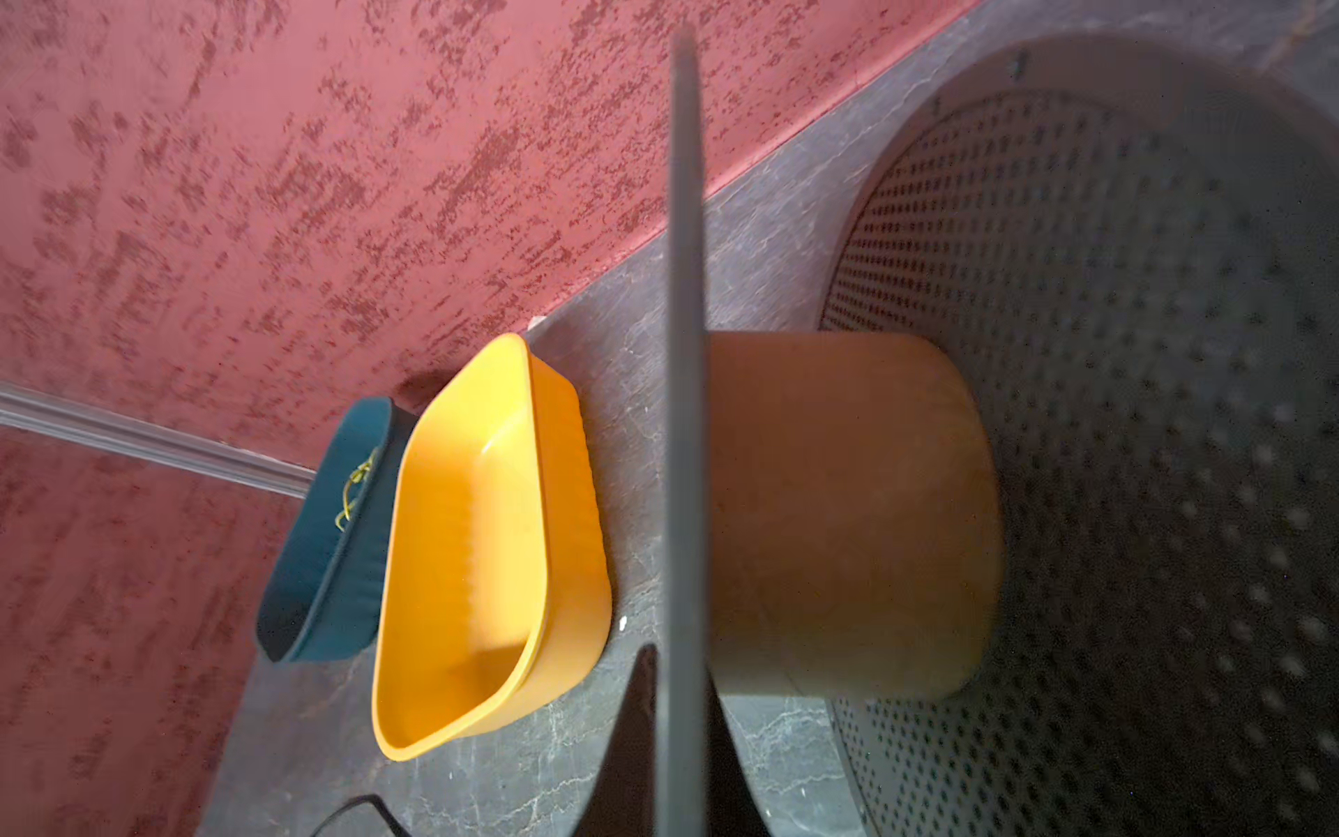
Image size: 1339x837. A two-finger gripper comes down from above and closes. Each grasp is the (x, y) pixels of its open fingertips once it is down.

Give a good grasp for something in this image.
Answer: [[507, 664], [515, 785]]

